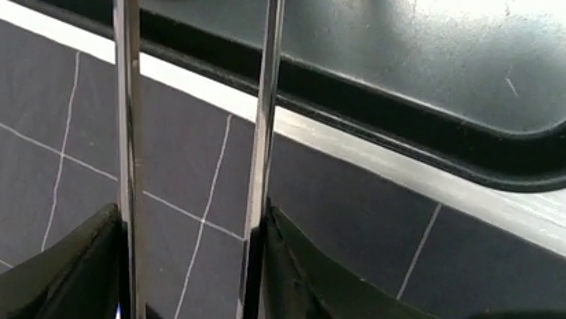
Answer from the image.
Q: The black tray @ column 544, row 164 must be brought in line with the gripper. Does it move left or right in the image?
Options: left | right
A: left
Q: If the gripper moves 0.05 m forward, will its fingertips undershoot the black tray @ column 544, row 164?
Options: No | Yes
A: No
